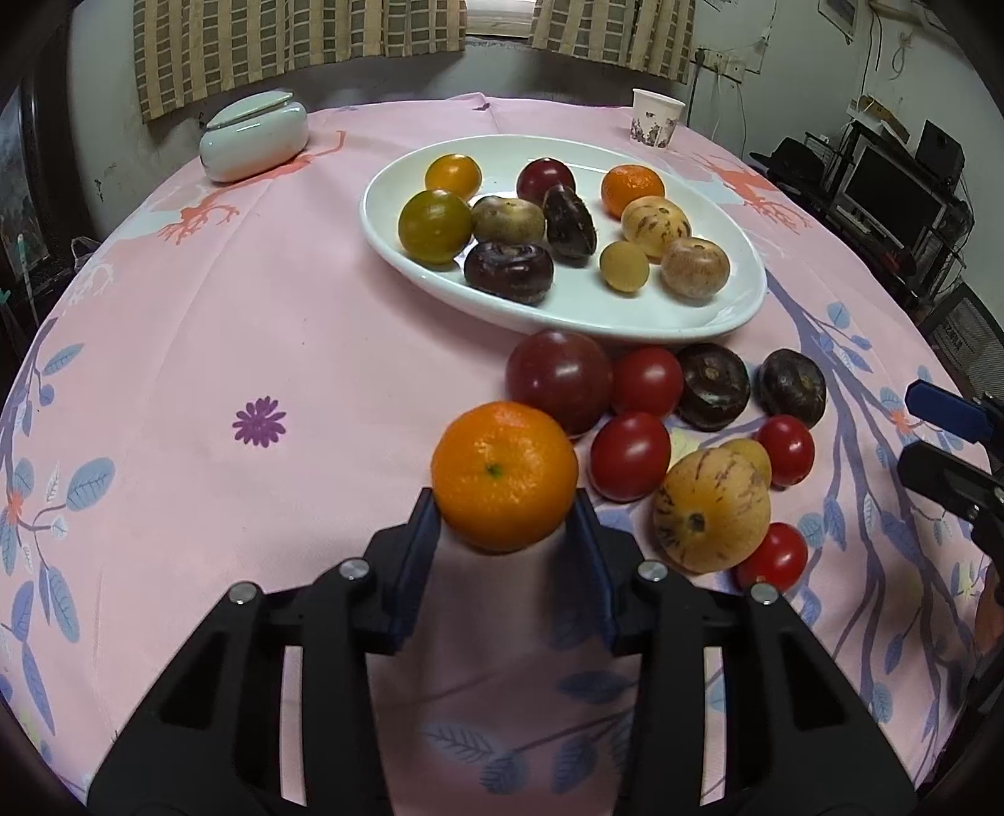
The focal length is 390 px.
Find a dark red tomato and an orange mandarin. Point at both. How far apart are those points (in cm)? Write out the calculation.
Dark red tomato: pixel (559, 381), depth ≈ 12.6 cm
Orange mandarin: pixel (504, 476), depth ≈ 10.1 cm
Gap across the image ≈ 3.2 cm
Depth gap = 12.6 - 10.1 = 2.5 cm
Distance = sqrt(gap across the image^2 + depth gap^2) = sqrt(3.2^2 + 2.5^2) = 4.1 cm
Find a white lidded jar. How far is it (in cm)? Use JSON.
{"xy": [255, 135], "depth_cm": 27.2}
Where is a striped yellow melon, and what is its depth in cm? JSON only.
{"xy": [711, 510], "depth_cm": 10.0}
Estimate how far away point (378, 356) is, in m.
0.164
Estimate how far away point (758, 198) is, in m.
0.343
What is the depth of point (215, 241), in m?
0.216
